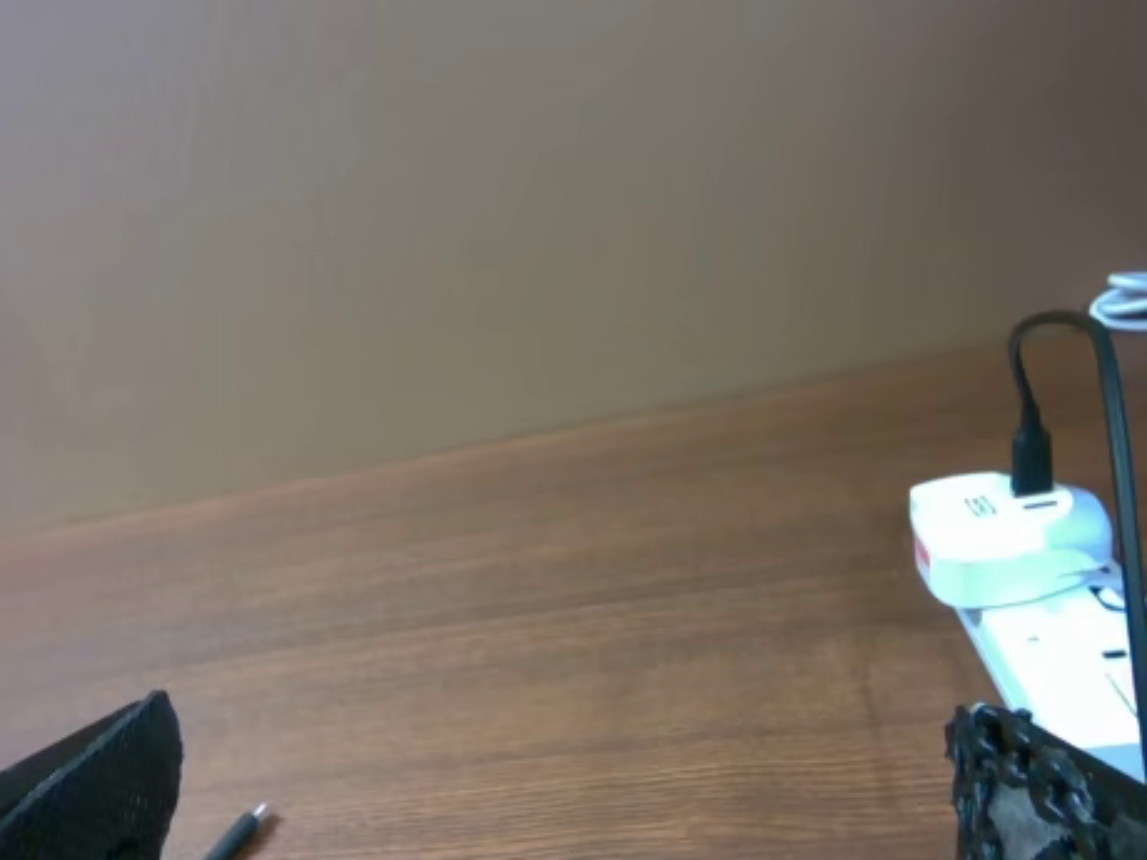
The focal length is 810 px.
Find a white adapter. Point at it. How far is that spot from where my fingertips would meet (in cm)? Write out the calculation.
Where the fingertips would meet: at (569, 743), depth: about 9.5 cm
White adapter: at (1008, 549), depth: about 31.1 cm
Forward = object depth - fingertip depth = 31.1 - 9.5 = 21.6 cm
Right of the fingertips: about 17.0 cm
Down from the fingertips: about 0.5 cm
Straight-line distance = sqrt(forward^2 + right^2 + down^2) = sqrt(21.6^2 + 17.0^2 + 0.5^2) = 27.5 cm
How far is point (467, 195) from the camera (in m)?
0.57
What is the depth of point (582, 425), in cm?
63.9
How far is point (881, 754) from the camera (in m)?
0.30
